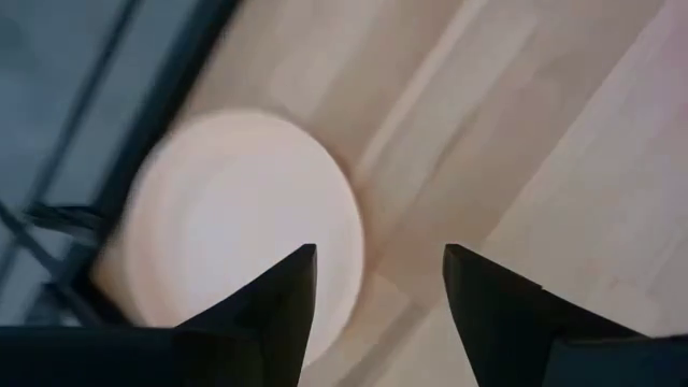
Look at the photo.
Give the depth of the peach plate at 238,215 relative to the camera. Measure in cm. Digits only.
26.6
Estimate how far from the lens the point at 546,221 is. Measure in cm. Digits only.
20.4
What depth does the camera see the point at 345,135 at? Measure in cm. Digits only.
24.2
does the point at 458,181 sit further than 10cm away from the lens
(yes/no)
yes
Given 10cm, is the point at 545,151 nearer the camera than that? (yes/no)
no
